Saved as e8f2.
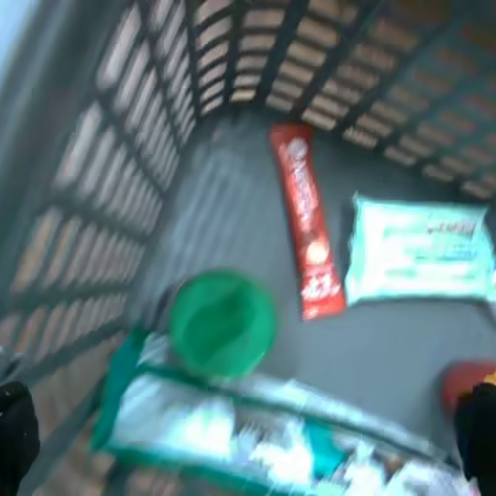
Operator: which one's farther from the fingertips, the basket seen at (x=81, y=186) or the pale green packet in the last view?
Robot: The pale green packet
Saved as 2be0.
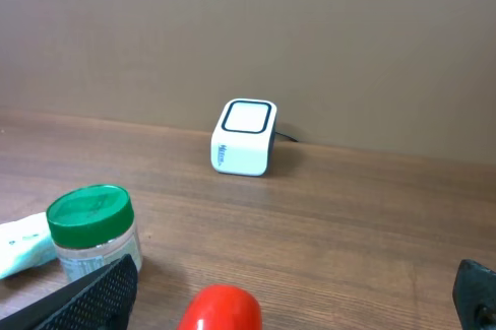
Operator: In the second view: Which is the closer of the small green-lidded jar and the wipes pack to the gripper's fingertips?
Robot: The small green-lidded jar
